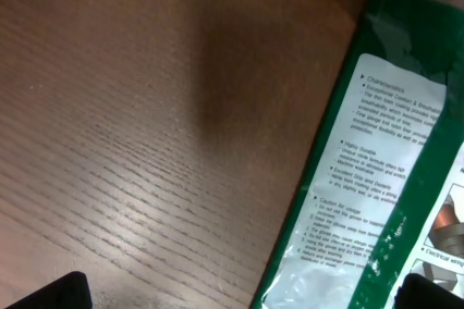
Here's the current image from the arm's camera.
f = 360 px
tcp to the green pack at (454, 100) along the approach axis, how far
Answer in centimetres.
11.4 cm along the approach axis.
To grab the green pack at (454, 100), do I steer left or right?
I'd say right.
